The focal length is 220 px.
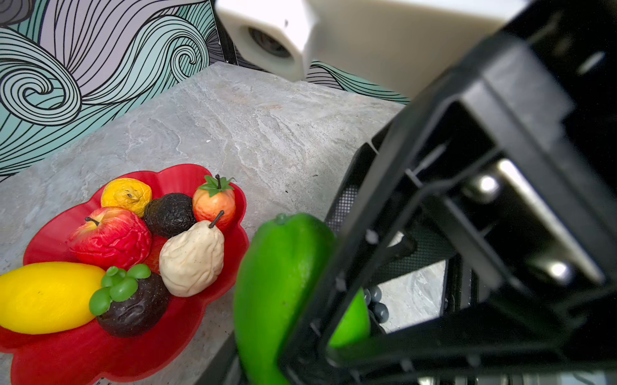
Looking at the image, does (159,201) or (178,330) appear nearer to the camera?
(178,330)

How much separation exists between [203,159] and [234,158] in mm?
58

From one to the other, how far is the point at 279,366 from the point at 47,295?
262mm

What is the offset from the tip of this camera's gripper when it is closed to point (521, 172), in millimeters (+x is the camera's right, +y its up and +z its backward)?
(42, 55, 54)

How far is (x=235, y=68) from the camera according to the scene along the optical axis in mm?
663

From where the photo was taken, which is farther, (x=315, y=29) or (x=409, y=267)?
(x=409, y=267)

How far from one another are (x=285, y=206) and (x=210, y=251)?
0.140m

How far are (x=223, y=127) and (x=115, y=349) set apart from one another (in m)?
0.386

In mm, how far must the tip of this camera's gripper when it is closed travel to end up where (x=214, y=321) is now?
196

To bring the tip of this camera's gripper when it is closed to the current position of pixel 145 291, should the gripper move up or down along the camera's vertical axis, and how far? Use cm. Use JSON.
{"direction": "down", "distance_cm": 3.6}

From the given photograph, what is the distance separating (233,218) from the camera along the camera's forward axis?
271 mm

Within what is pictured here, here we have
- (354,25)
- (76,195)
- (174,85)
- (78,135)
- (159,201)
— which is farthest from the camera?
(174,85)

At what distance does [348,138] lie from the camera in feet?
1.458

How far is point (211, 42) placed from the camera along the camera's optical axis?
0.681 m

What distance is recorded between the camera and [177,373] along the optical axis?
216 millimetres

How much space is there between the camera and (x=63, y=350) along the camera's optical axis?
20.5 cm

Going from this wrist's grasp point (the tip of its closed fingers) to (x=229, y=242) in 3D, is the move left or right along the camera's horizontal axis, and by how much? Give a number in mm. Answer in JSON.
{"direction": "left", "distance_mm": 89}

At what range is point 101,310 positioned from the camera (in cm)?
19.5

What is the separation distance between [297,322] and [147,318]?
22.8 cm

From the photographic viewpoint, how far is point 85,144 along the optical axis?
44.4cm

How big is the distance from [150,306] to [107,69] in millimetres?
541

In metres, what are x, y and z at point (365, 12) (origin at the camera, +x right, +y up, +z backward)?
(0.018, 0.049, -0.061)

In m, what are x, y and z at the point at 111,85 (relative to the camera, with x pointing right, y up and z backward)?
(-0.444, 0.244, -0.499)

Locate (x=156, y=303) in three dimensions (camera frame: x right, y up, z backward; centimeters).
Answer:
(-15.1, -10.0, -22.1)

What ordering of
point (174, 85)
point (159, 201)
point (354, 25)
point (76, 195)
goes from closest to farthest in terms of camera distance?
point (354, 25), point (159, 201), point (76, 195), point (174, 85)

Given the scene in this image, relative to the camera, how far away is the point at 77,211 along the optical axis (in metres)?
0.278
